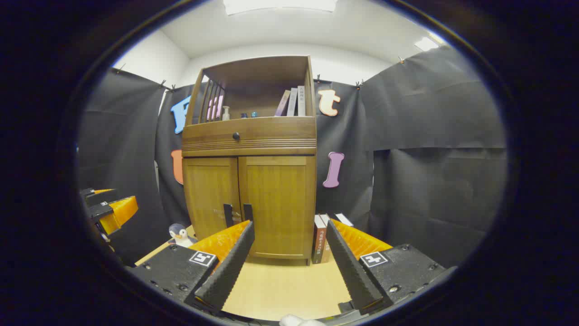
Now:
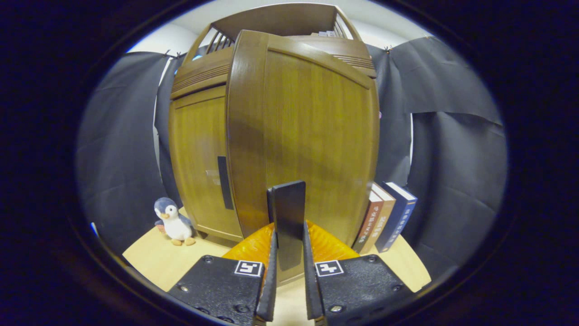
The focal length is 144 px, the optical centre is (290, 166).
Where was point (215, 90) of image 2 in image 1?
[218, 160]
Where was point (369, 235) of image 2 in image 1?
[323, 249]
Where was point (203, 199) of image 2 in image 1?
[210, 227]
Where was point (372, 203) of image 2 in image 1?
[319, 228]
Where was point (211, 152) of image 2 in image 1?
[216, 198]
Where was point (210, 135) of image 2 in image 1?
[216, 188]
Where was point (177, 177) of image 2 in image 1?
[191, 211]
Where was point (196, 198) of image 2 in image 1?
[204, 226]
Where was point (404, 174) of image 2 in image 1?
[367, 202]
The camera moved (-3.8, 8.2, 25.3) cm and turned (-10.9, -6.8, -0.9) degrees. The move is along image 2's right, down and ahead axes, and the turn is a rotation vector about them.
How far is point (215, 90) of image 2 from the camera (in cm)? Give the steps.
Match in image 1: (218, 160)
Lens distortion: too large to triangulate
Estimated depth ≈ 27.9 cm
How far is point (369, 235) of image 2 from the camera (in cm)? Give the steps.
Match in image 1: (323, 249)
Lens distortion: too large to triangulate
Estimated depth ≈ 37.1 cm
